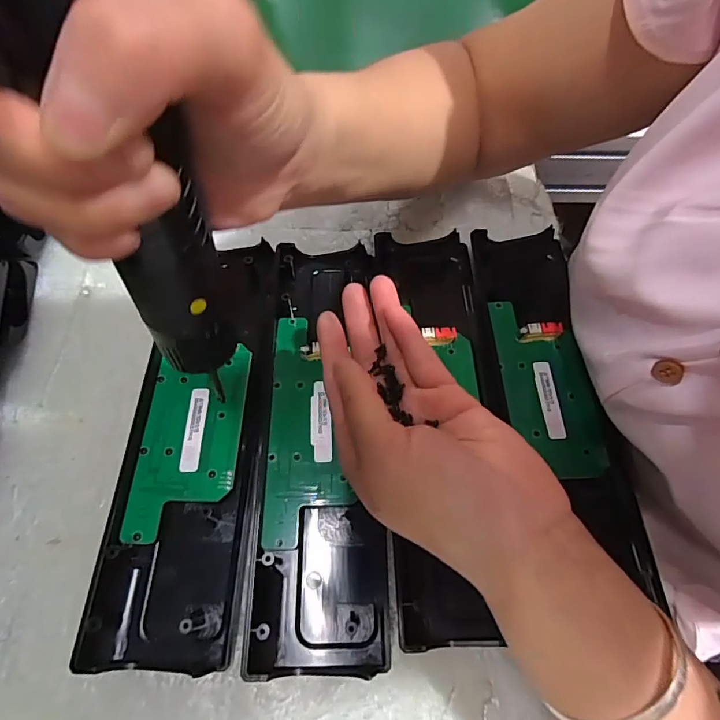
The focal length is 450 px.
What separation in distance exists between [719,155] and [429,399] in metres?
0.15

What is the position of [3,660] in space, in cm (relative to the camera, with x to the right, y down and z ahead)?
(-17.3, 14.5, 21.8)

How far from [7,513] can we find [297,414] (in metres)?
0.17

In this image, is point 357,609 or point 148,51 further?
point 357,609

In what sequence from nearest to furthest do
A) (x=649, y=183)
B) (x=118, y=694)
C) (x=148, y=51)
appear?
(x=148, y=51)
(x=649, y=183)
(x=118, y=694)

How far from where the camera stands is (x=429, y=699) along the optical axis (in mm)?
214

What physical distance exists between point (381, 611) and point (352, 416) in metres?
0.12

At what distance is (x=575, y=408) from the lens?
0.883 ft

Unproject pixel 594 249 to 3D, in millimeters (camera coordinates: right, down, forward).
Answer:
(109, -51, 209)

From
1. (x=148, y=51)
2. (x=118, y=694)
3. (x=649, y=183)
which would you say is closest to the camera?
(x=148, y=51)

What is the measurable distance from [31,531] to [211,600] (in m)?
0.11

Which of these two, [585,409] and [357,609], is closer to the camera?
[357,609]

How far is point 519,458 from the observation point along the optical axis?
181 mm

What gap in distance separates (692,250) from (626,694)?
0.521 ft

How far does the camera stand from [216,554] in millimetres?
238

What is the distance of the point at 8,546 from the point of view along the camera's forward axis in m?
0.24

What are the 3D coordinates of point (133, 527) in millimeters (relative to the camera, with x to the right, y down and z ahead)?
(-119, 88, 236)

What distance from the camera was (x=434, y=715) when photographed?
212 mm

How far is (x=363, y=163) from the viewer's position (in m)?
0.21

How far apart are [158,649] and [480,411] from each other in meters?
0.19

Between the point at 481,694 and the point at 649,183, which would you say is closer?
the point at 649,183

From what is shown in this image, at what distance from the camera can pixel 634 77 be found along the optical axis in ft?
0.72

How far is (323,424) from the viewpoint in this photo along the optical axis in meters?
0.26
